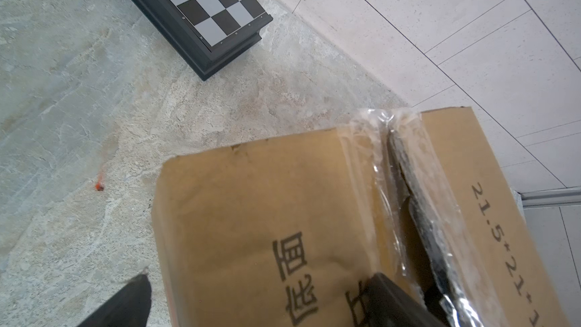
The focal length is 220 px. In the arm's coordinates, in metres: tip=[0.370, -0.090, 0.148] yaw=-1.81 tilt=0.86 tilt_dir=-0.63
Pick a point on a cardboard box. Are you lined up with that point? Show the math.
Cardboard box: pixel (276, 225)
Spot straight below the gripper: (256, 286)
Error right in the picture ≈ -0.004 m
Error up in the picture ≈ 0.022 m
Picture right, in the arm's axes = (cos(yaw), sin(yaw)) = (cos(-1.81), sin(-1.81)) = (-0.237, -0.972)
Picture up, in the arm's axes = (-sin(yaw), cos(yaw)) = (0.972, -0.237)
Move = error right · picture right + error up · picture up = -0.004 · (-0.237, -0.972) + 0.022 · (0.972, -0.237) = (0.022, -0.001) m
Target = tip + move = (0.370, -0.090) + (0.022, -0.001) = (0.392, -0.091) m
Distance to move = √(0.022² + (-0.001)²) = 0.022 m
Lined up (within 0.02 m)? 0.022 ≥ 0.02, so no
